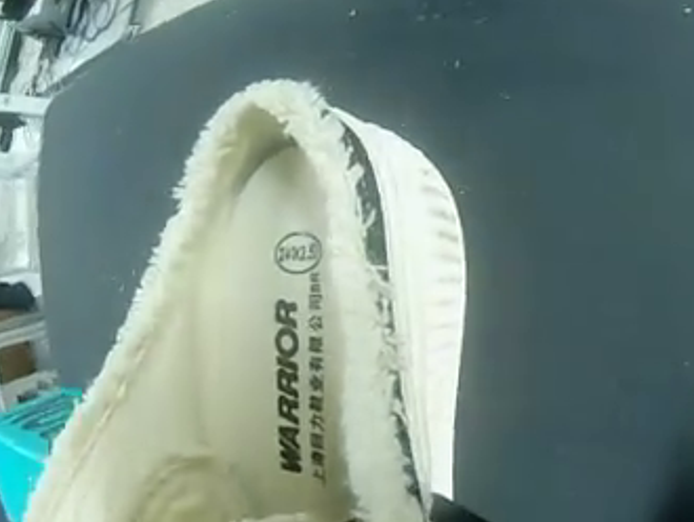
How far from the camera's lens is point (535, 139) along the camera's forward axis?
252mm

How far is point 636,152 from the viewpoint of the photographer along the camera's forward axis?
225 millimetres

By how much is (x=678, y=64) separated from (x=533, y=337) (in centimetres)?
21.2

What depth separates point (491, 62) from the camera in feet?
0.857

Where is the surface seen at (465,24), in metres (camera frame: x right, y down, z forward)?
(0.072, -0.166, 0.267)

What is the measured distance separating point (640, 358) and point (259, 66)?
35.4 centimetres

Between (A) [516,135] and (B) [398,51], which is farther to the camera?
(B) [398,51]

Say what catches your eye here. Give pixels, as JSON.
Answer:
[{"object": "shoe", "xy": [139, 508]}]

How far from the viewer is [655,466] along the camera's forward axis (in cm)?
22.2

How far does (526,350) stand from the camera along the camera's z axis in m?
0.261

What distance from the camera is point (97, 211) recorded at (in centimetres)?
43.9

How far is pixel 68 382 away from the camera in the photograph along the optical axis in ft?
1.647

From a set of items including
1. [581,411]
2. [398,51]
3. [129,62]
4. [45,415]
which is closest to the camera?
[581,411]

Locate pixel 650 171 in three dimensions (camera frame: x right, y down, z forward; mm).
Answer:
(180, -64, 222)

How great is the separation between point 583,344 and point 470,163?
13.6cm

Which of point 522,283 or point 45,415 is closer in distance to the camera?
point 522,283

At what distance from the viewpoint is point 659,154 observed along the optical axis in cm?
21.9

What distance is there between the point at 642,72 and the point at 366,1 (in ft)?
0.653
